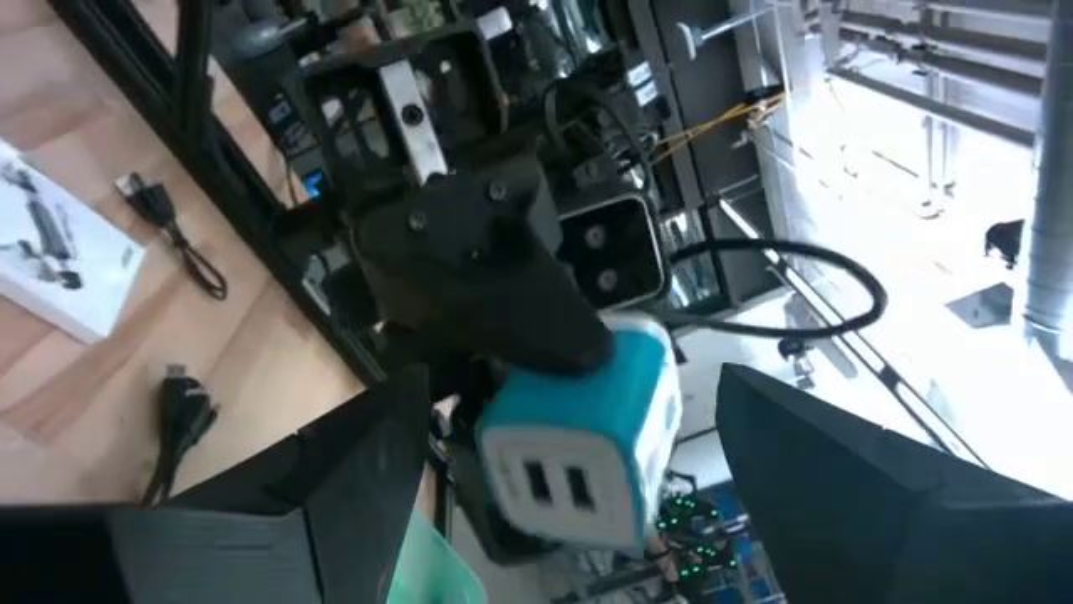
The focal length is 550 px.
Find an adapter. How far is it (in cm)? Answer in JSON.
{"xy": [585, 440], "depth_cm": 9.5}
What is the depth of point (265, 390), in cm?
48.5
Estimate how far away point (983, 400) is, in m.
2.695
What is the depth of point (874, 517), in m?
0.065
